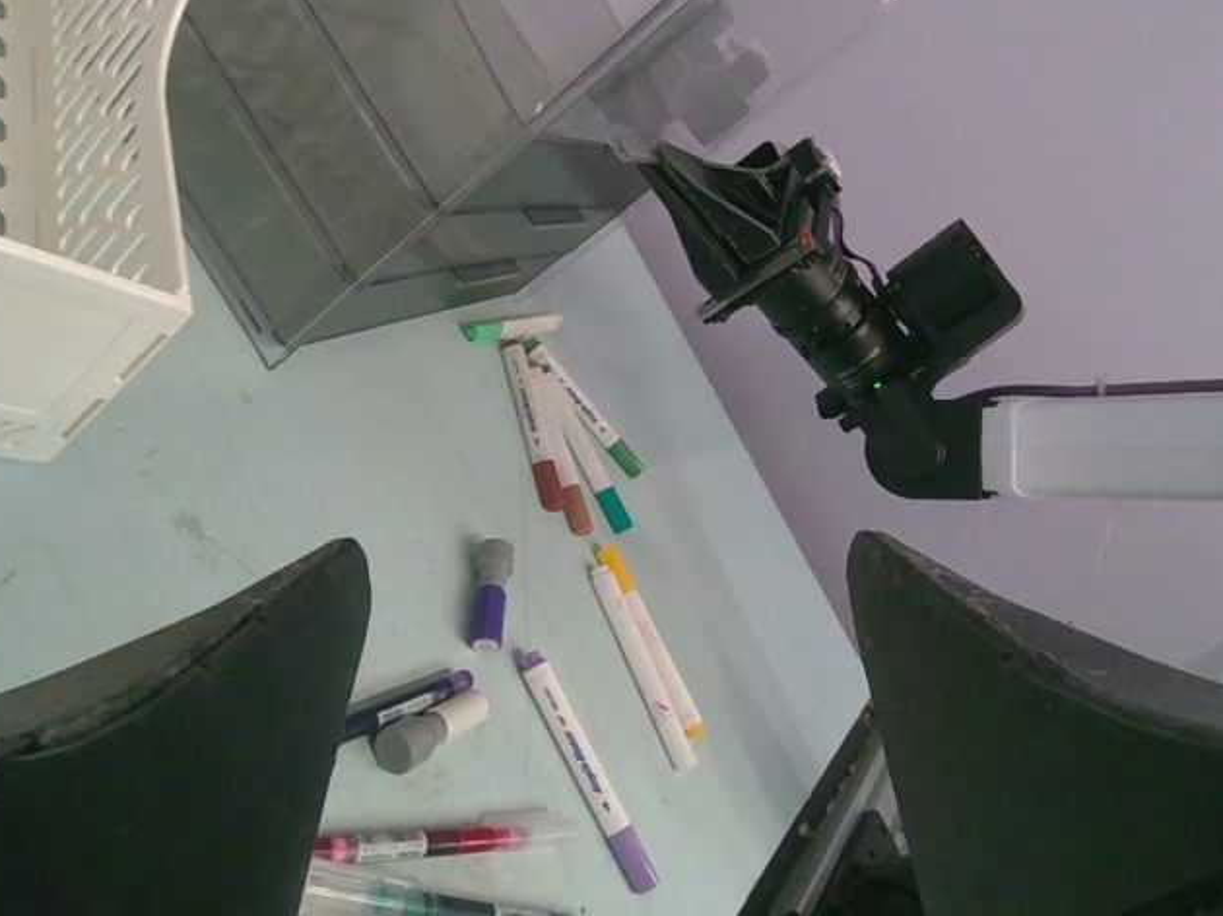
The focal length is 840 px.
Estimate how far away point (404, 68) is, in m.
0.312
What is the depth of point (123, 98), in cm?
27.4
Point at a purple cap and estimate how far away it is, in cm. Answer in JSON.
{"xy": [486, 639], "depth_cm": 37.7}
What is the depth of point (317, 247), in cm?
34.8
